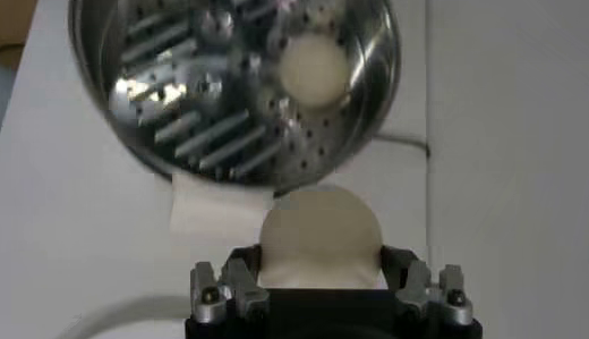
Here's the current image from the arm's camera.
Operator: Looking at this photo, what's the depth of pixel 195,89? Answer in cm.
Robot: I'd say 38.4 cm.
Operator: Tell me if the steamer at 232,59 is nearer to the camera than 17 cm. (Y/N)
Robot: N.
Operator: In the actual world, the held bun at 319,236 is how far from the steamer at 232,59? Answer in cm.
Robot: roughly 25.1 cm
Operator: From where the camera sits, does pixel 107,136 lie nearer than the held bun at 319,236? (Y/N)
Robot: N.
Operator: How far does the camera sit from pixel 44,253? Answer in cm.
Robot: 45.5 cm.
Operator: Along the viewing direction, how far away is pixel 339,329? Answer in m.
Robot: That's 0.137 m.
